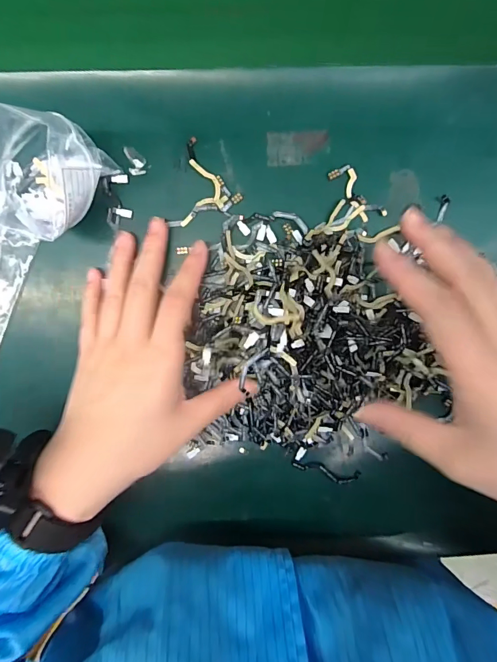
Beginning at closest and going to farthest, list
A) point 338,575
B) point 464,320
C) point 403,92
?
point 464,320
point 338,575
point 403,92

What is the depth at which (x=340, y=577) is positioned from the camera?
24.6 cm

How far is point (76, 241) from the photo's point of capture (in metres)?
0.290

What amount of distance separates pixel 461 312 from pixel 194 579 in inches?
8.36

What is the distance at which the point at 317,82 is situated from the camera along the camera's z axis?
282 millimetres

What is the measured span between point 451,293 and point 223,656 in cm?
21.9

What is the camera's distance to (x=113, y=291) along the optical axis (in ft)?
0.898

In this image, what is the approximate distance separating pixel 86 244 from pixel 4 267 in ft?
0.197

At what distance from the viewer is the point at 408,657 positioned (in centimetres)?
20.4

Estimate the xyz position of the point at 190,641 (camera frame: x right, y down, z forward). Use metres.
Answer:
(-0.030, 0.160, 0.210)

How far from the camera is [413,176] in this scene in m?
0.288

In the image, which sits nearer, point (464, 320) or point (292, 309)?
point (464, 320)

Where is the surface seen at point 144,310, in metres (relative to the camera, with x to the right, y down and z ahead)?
(-0.067, -0.014, 0.264)

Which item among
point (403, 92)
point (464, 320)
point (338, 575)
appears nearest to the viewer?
point (464, 320)

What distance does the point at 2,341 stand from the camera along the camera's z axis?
29.6 cm

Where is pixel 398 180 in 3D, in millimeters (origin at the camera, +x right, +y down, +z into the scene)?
(106, -107, 288)

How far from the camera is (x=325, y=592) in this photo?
23.7cm

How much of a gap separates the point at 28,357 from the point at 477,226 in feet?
1.116

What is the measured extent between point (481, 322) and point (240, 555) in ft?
0.653

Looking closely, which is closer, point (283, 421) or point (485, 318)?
point (485, 318)

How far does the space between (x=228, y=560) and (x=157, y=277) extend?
186 millimetres

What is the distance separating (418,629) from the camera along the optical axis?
0.713 ft

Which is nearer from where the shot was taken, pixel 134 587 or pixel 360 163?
pixel 134 587
